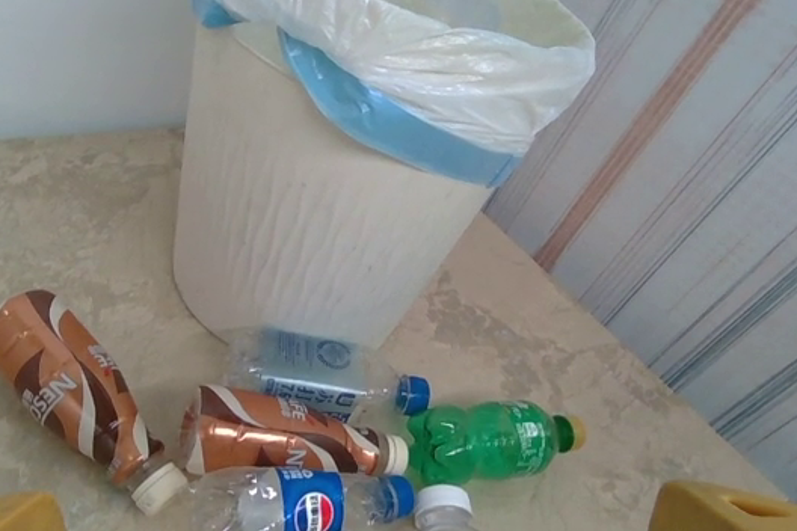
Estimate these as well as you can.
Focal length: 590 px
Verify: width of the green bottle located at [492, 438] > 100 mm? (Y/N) N
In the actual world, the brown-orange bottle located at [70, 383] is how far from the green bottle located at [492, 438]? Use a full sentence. The distance from the brown-orange bottle located at [70, 383] to the green bottle located at [492, 438] is 296 mm.
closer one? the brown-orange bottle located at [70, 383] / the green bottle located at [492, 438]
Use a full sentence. Of the brown-orange bottle located at [70, 383] and the green bottle located at [492, 438], the one in front from the camera's view is the brown-orange bottle.
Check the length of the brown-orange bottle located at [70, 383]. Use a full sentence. Lengthwise, the brown-orange bottle located at [70, 383] comes in at around 161 mm.
